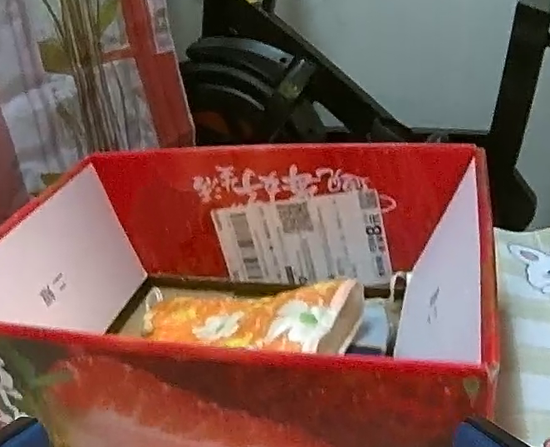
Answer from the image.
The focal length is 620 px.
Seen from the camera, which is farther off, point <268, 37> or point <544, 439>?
point <268, 37>
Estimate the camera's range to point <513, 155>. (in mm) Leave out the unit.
1023
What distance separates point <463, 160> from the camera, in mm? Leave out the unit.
411
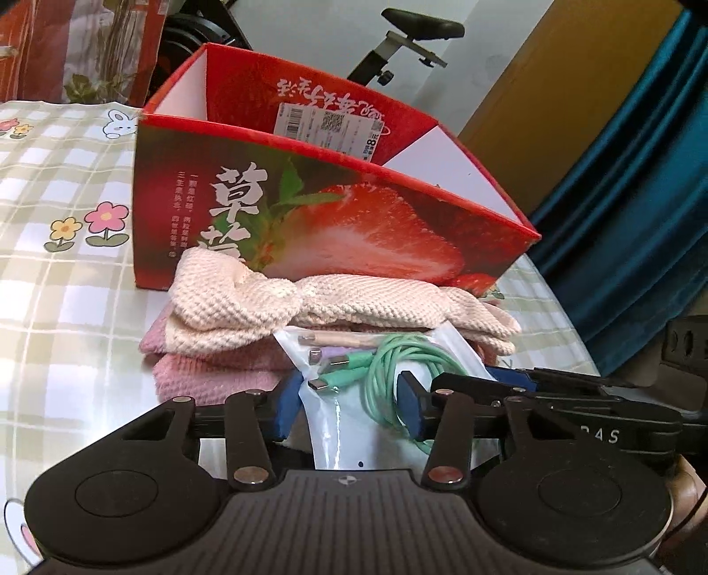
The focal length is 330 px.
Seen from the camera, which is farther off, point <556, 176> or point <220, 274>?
point <556, 176>
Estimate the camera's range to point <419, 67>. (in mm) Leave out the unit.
1034
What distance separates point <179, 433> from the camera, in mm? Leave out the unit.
72
